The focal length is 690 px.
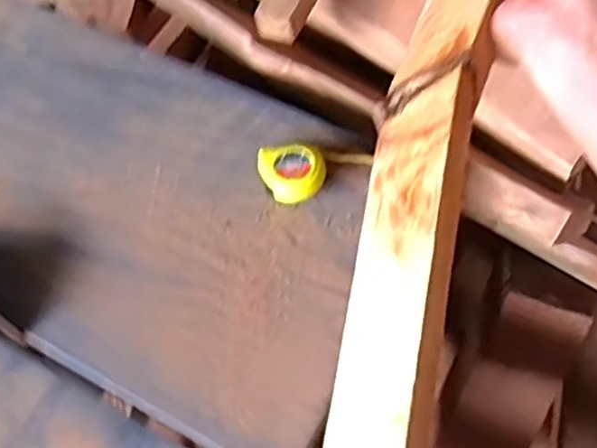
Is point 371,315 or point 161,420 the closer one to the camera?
point 371,315

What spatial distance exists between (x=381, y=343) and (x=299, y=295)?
36.0 centimetres

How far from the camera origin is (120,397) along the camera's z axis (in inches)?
26.24

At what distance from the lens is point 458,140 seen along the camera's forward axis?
0.383 meters

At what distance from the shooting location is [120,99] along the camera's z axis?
34.84 inches

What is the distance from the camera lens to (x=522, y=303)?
0.911 m

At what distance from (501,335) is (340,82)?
15.87 inches

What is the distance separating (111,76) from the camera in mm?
906

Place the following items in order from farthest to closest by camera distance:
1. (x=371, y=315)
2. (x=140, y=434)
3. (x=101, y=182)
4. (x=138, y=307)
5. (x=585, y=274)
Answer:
(x=585, y=274) > (x=101, y=182) > (x=138, y=307) > (x=140, y=434) > (x=371, y=315)

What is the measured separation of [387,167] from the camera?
398 millimetres

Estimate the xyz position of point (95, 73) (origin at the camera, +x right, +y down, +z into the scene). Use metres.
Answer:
(-0.269, -0.199, 0.911)

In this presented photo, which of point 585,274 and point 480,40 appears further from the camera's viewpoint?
point 585,274

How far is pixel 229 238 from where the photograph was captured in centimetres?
76.4

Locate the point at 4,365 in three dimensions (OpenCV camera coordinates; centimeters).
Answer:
(-29.3, 14.1, 68.7)

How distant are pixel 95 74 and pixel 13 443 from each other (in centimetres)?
48.6

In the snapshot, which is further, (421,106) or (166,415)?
(166,415)

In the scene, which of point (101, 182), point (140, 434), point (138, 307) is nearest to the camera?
point (140, 434)

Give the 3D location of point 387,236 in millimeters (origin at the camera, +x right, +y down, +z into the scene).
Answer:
(50, 7, 385)

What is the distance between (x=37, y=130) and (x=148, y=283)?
0.274 m

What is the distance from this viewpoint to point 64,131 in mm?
857

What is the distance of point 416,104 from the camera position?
1.298 ft

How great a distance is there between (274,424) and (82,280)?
262 millimetres

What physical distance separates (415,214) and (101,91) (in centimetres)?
63.2
